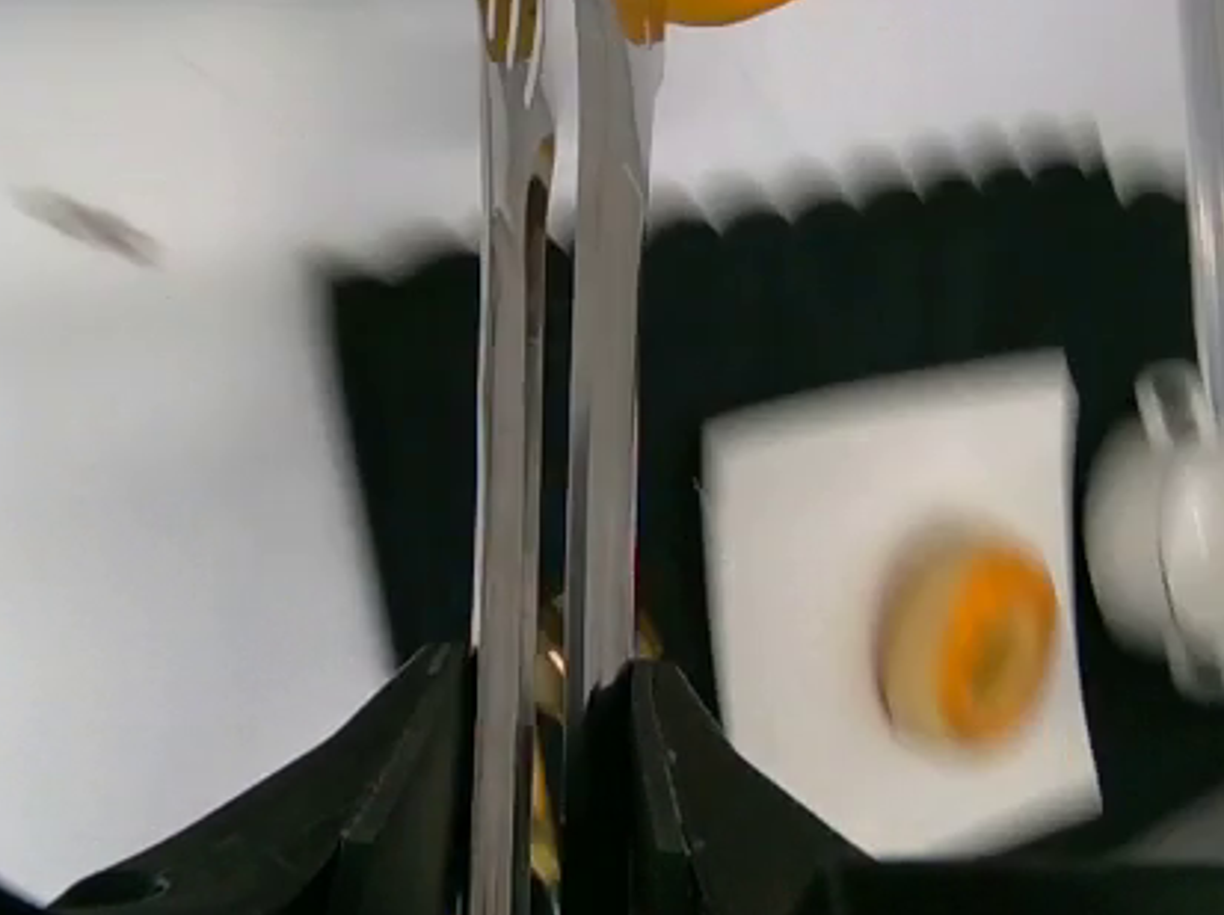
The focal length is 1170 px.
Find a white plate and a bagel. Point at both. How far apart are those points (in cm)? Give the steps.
White plate: at (825, 478), depth ≈ 47.3 cm
Bagel: at (970, 611), depth ≈ 47.3 cm
Offset in the image plane ≈ 8.0 cm
Depth offset = 47.3 - 47.3 = 0.0 cm
Straight-line distance = √(offset in the image plane² + depth offset²) = √(8.0² + 0.0²) = 8.0 cm
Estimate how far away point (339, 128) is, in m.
0.374
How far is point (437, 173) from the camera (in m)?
0.392
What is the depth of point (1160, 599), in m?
0.540
